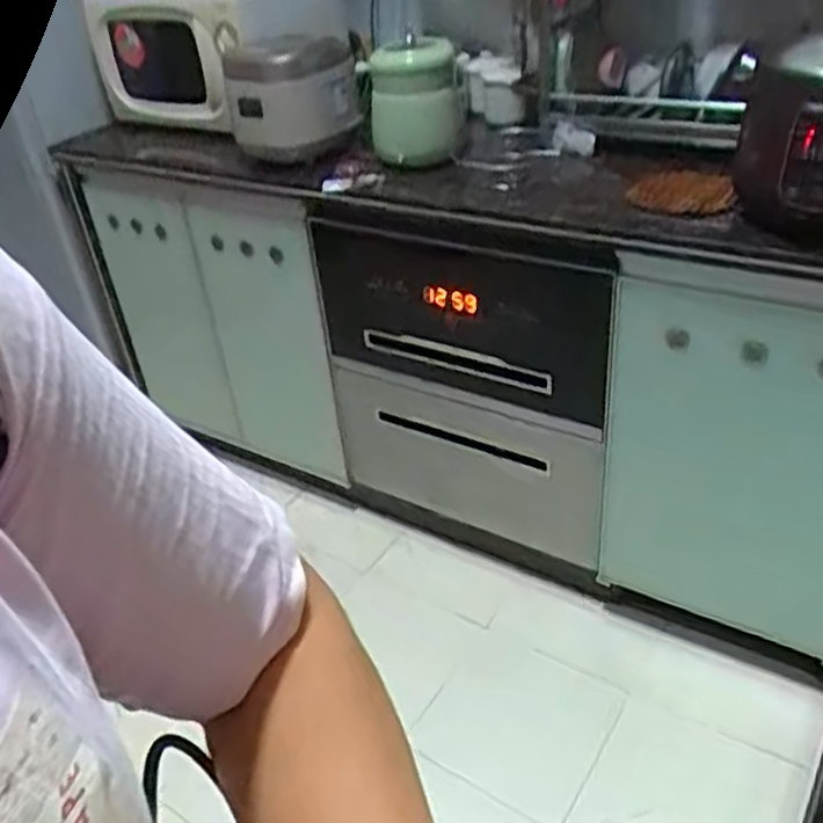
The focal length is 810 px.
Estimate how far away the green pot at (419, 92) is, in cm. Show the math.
Endpoints: (411, 33), (411, 167)
Real size ≈ 21.6 cm
Size in pixels = 167 - 33 = 134 px
Distance = focal length × real size / size in pixels = 810 × 21.6 / 134 = 130.6 cm
